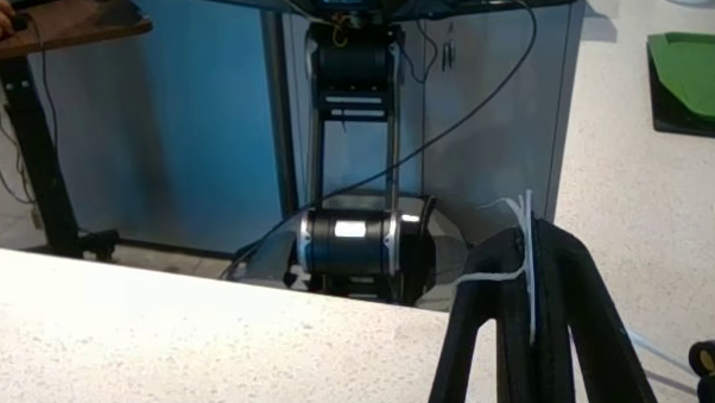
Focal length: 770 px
point (655, 213) camera distance:
71 centimeters.
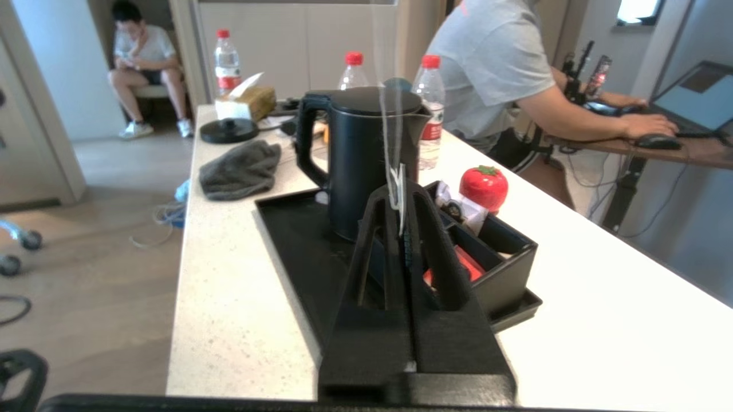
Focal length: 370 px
point (655, 165) camera distance:
147 centimeters.
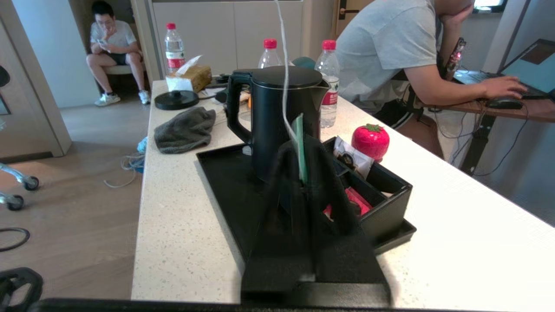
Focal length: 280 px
point (35, 190) camera distance:
200 centimeters.
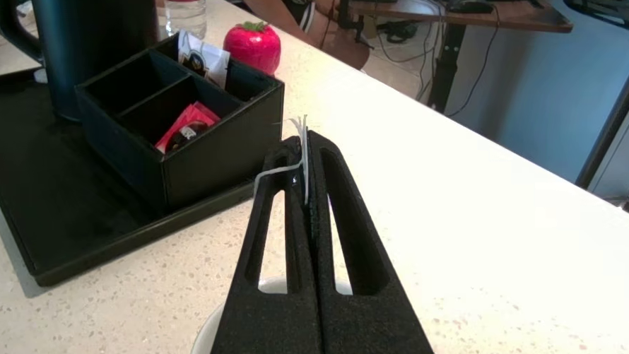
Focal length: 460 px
point (442, 280) camera distance:
33 centimeters.
